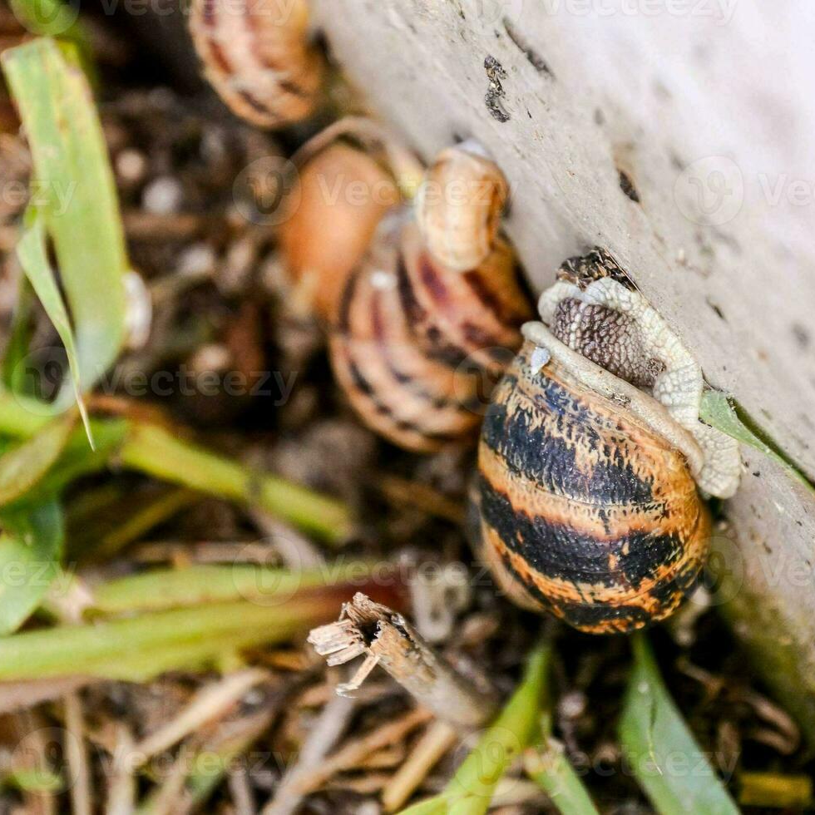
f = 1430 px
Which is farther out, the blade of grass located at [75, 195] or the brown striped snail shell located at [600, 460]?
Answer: blade of grass
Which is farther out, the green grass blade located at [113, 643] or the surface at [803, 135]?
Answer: green grass blade located at [113, 643]
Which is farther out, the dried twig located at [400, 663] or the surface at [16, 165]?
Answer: surface at [16, 165]
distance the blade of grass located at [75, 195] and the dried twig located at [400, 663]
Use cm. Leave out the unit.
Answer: 7.3
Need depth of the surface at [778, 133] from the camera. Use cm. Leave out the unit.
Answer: 12.4
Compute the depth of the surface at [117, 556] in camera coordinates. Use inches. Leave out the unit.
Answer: 8.1
